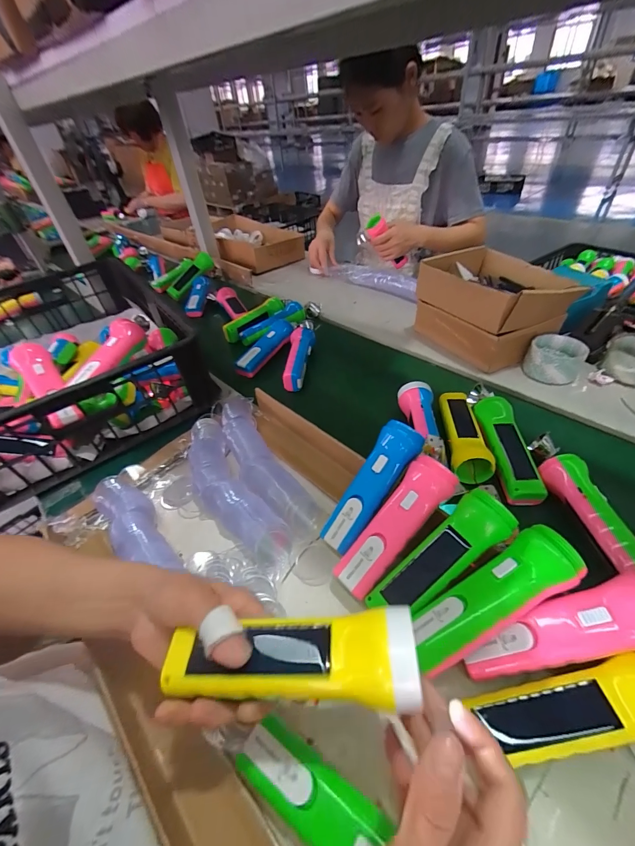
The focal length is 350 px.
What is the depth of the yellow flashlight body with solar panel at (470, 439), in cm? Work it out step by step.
Opposite edges: (441, 394), (482, 484)
Real size ≈ 14.0 cm
Size in pixels = √((482 − 441)² + (484 − 394)²) = 99 px
Distance = focal length × real size / size in pixels = 350 × 14.0 / 99 = 49.5 cm
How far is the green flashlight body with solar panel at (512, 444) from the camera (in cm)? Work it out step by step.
Opposite edges: (485, 396), (530, 505)
Real size ≈ 15.7 cm
Size in pixels = √((530 − 485)² + (505 − 396)²) = 118 px
Distance = focal length × real size / size in pixels = 350 × 15.7 / 118 = 46.6 cm
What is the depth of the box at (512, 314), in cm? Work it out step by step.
Opposite edges: (419, 266), (558, 332)
Real size ≈ 29.6 cm
Size in pixels = √((558 − 419)² + (332 − 266)²) = 154 px
Distance = focal length × real size / size in pixels = 350 × 29.6 / 154 = 67.3 cm
